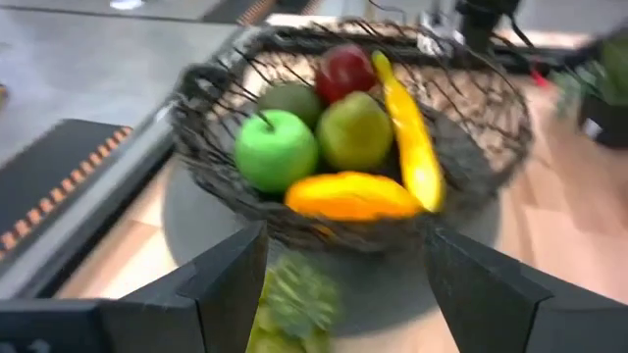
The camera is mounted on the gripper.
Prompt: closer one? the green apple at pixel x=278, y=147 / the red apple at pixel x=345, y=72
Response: The green apple.

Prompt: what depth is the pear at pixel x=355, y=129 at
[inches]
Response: About 11.8in.

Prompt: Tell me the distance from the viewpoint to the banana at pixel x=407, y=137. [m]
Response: About 0.325m.

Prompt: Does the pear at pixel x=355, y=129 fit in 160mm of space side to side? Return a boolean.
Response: True

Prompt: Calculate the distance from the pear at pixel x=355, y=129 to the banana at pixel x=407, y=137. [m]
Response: About 0.062m.

